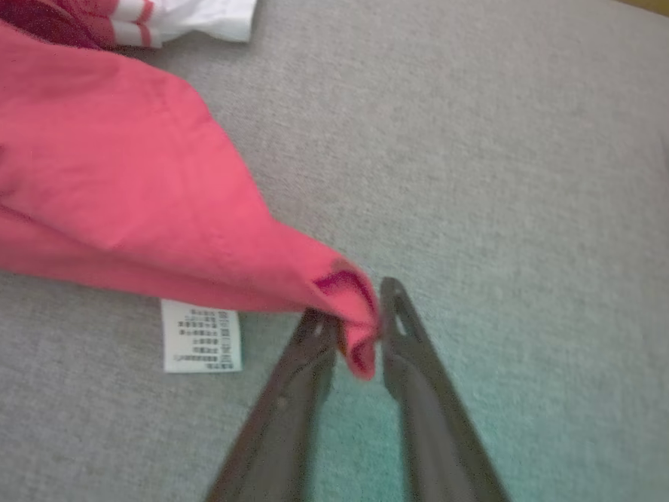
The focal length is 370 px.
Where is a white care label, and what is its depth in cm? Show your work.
Position in the image: (202, 335)
Opposite edges: (163, 336), (240, 336)
Size in pixels = 240 - 163 = 77 px
Real size ≈ 2.6 cm
Distance from the camera = focal length · real size / size in pixels = 370 · 2.6 / 77 = 12.5 cm
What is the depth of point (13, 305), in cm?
12.6
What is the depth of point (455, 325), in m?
0.137
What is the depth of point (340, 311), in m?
0.094
